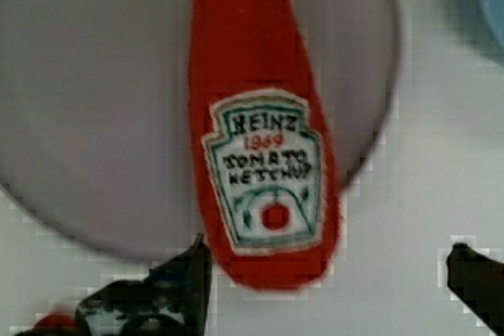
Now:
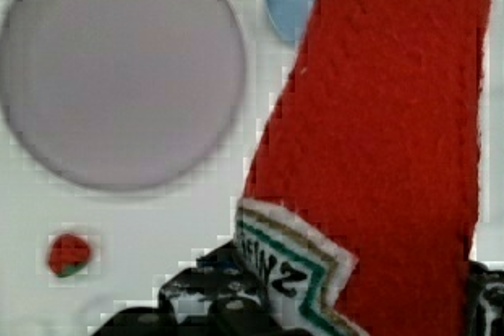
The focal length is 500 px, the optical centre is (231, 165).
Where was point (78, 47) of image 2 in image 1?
out of view
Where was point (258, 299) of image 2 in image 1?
on the gripper
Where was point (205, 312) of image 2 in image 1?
on the gripper
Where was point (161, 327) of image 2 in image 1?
on the gripper
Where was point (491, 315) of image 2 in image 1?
on the gripper
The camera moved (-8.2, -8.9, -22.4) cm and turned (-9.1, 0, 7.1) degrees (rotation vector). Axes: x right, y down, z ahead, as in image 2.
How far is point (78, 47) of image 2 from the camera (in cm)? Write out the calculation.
In image 1: out of view, so can't triangulate
Depth ≈ 47.2 cm
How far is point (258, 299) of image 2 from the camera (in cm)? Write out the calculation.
In image 1: it moves with the camera, so can't triangulate
Depth ≈ 11.8 cm
